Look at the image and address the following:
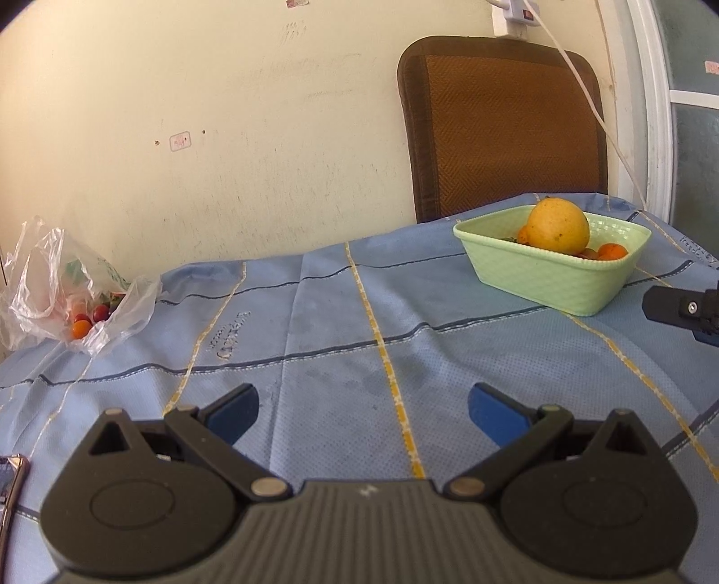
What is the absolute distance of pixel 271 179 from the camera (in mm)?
443

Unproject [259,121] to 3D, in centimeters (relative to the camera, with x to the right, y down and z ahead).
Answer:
(-15.3, -26.5, 39.9)

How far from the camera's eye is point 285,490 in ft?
0.19

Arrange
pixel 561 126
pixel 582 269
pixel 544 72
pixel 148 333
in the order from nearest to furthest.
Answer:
pixel 582 269, pixel 148 333, pixel 544 72, pixel 561 126

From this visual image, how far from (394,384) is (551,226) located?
196 millimetres

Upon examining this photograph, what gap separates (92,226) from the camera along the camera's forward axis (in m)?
0.41

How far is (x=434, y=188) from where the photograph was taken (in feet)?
1.51

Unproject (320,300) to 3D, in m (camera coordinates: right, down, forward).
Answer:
(-0.048, -0.009, 0.336)

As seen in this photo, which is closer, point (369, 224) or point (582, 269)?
point (582, 269)

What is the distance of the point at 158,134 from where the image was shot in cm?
37.6

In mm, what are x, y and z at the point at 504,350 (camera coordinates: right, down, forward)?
(95, 28, 219)

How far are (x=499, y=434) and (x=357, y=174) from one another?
0.43 metres

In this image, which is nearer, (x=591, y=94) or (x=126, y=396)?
(x=126, y=396)

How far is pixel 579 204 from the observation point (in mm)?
470

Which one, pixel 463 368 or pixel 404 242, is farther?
pixel 404 242

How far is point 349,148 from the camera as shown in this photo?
1.435 ft

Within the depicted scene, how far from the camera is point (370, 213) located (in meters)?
0.49

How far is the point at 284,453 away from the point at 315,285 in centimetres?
23.5

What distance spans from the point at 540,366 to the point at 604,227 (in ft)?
0.71

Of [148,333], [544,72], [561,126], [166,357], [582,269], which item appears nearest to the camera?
[582,269]

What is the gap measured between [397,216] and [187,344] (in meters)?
0.35

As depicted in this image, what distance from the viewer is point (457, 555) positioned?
41 mm

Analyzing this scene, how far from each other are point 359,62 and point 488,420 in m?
0.47
